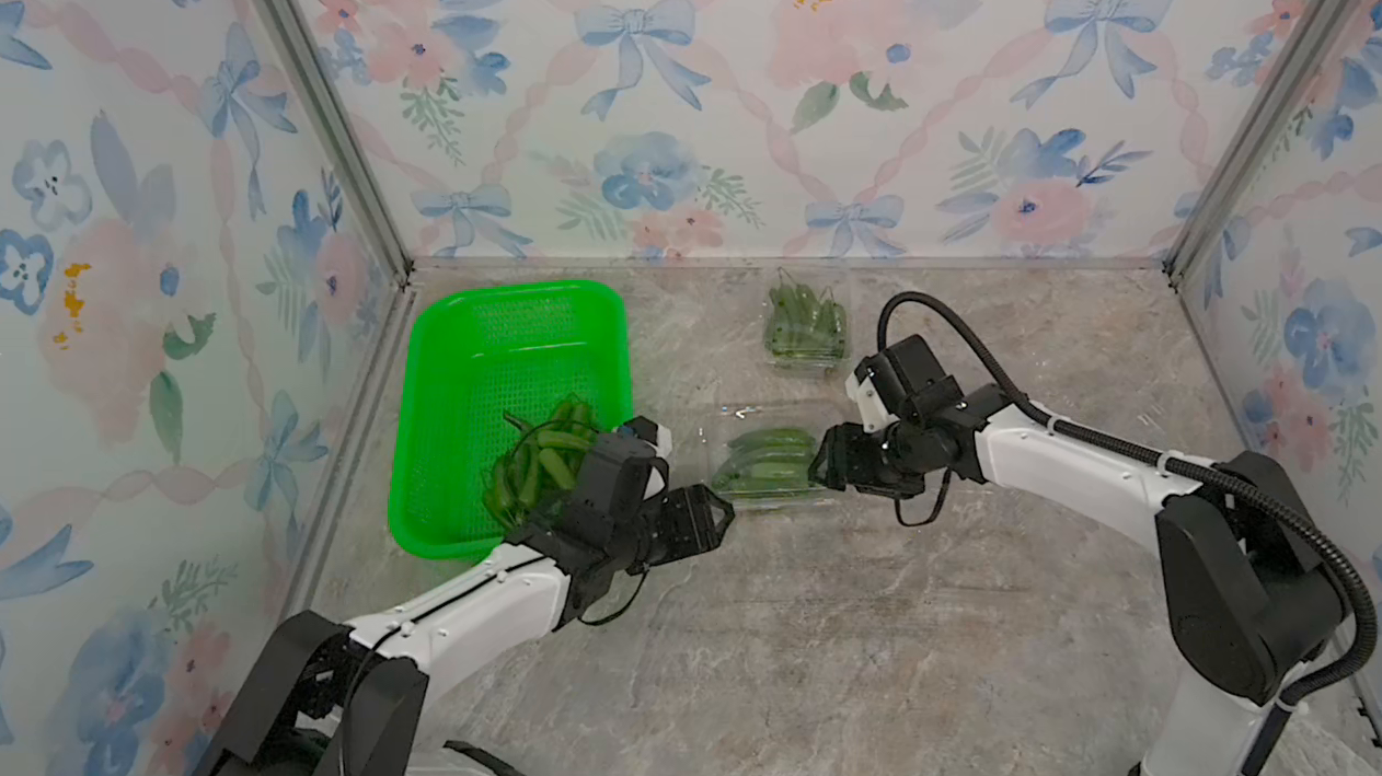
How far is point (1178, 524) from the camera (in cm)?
49.0
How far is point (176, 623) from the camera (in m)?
0.79
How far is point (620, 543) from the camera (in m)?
0.69
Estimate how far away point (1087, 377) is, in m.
1.10
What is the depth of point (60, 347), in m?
0.63
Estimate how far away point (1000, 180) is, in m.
1.16
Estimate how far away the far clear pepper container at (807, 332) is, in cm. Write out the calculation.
Physical size ≈ 12.8 cm
Opposite edges: (761, 322), (853, 341)
Apparent size = √((853 − 761)² + (341 − 322)²) = 94 px
Focal length ≈ 820 px
Depth = focal length × physical size ÷ apparent size = 820 × 12.8 ÷ 94 = 111.7 cm
